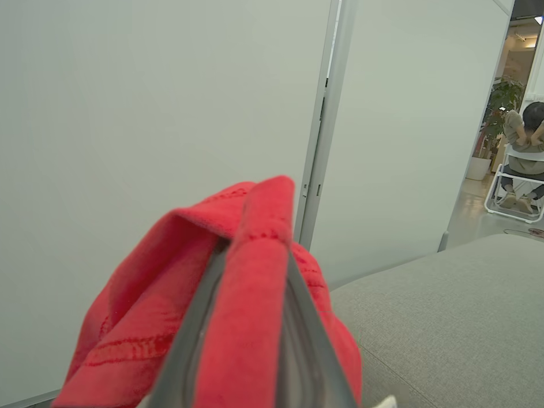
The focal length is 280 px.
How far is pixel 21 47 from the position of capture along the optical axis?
0.34 meters

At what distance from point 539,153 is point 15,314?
368.9cm

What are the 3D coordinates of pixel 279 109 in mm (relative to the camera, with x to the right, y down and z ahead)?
(19, -222, 659)

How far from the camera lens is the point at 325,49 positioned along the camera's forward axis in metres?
0.68

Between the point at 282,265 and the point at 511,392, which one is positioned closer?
the point at 282,265

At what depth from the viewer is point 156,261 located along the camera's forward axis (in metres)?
0.08

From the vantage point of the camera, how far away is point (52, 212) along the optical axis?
0.44 metres

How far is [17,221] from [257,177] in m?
0.47

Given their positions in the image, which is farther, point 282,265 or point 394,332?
point 394,332

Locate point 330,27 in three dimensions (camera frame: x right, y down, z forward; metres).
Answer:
(0.142, -0.425, 0.671)

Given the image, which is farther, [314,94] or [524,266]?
[524,266]

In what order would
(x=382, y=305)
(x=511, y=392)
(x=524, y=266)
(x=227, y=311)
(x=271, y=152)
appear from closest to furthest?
(x=227, y=311) < (x=511, y=392) < (x=382, y=305) < (x=271, y=152) < (x=524, y=266)

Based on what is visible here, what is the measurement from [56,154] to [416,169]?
1139 millimetres

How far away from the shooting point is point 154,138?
0.50m

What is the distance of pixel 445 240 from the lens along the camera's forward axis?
1.49 meters

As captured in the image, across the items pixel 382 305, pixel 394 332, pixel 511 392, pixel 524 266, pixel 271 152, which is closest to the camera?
pixel 511 392

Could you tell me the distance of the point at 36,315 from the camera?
18.53 inches

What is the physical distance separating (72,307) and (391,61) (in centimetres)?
102.2

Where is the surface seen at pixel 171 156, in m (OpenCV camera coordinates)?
(-0.197, -0.094, 0.534)

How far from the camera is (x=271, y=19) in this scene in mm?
567

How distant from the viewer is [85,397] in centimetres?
7.1

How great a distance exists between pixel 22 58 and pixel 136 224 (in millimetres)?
322

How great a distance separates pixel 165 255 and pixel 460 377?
1.634 ft
